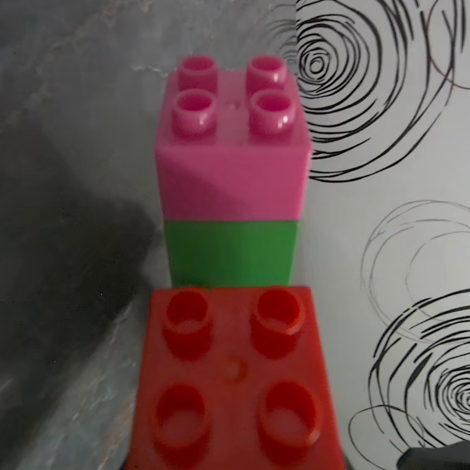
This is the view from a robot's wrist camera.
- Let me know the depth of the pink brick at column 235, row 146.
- 78 mm
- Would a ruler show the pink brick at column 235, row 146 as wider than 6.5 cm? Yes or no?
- No
